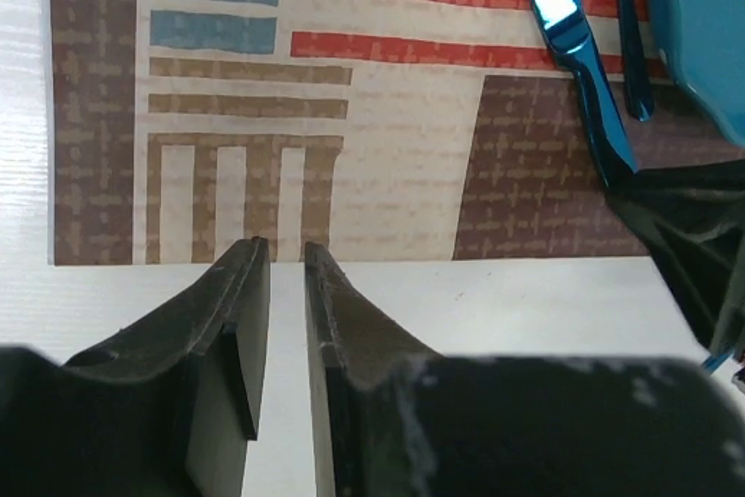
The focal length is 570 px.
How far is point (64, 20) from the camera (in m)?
0.19
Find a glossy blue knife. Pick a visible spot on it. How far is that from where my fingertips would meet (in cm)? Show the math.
Where the fingertips would meet: pixel (282, 248), depth ≈ 15.0 cm
Glossy blue knife: pixel (567, 33), depth ≈ 23.3 cm
Ahead = object depth - fingertip depth = 23.3 - 15.0 = 8.3 cm
Right of the fingertips ≈ 11.6 cm
Down from the fingertips ≈ -8.0 cm
Distance = √(ahead² + right² + down²) = √(8.3² + 11.6² + (-8.0)²) = 16.4 cm
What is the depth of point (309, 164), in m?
0.23
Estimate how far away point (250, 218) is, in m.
0.23
